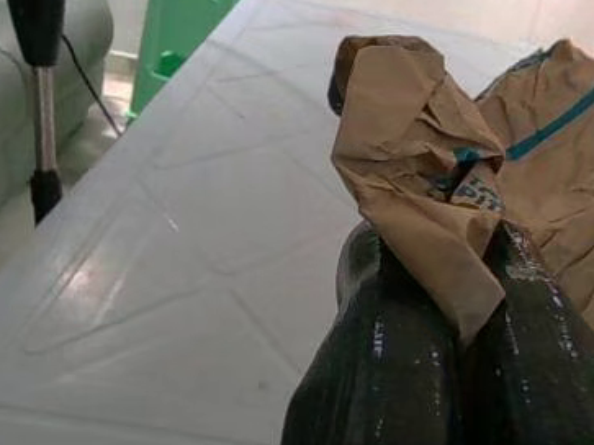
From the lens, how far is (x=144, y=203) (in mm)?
396

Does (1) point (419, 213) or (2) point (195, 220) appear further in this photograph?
(2) point (195, 220)

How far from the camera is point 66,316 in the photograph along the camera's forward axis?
309 millimetres

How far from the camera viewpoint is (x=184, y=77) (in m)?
0.576

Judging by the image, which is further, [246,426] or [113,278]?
[113,278]

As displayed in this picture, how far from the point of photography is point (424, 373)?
6.1cm

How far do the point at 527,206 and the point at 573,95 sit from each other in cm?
3.0

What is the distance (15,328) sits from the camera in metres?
0.299

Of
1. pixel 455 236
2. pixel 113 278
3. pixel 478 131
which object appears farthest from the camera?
pixel 113 278

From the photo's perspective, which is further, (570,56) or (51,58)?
(51,58)

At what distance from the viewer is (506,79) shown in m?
0.135

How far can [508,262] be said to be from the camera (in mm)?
71

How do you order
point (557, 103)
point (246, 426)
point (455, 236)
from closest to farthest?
point (455, 236) → point (557, 103) → point (246, 426)

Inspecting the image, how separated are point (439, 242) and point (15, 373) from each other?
249 mm

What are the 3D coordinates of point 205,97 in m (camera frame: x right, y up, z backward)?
(-0.072, 0.100, -0.544)

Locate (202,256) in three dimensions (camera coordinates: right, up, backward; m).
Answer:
(-0.049, -0.017, -0.359)

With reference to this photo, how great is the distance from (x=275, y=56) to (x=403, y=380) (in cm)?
62.4

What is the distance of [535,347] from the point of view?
61 mm

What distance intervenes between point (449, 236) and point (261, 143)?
0.423 m

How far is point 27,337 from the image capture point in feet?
0.970

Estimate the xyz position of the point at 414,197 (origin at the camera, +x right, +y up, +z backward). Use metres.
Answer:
(0.014, 0.003, -0.077)

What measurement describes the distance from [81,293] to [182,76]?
30.1 cm

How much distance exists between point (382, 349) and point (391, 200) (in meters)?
0.021
